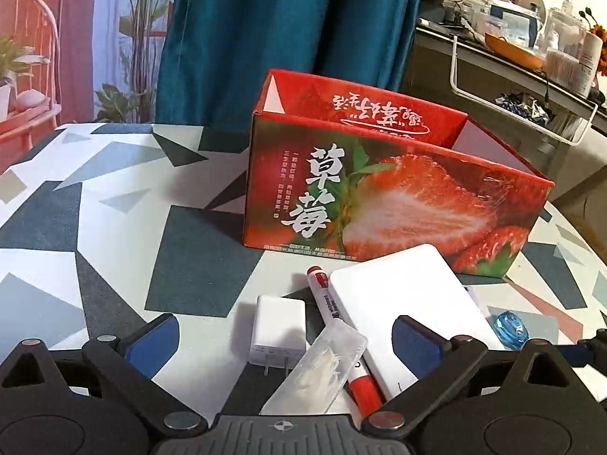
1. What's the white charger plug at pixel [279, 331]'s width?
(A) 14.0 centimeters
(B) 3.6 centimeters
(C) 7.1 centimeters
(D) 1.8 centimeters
(B)
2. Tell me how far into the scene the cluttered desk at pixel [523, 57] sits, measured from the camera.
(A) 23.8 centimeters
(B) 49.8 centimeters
(B)
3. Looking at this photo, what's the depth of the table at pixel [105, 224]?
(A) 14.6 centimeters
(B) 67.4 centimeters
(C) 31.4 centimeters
(C)
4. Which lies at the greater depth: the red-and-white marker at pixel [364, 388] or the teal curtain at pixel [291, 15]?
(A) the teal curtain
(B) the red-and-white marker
(A)
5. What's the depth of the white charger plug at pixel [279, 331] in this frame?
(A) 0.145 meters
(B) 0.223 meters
(B)
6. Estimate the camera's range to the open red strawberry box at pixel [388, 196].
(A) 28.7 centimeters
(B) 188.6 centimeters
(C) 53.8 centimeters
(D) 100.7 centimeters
(A)
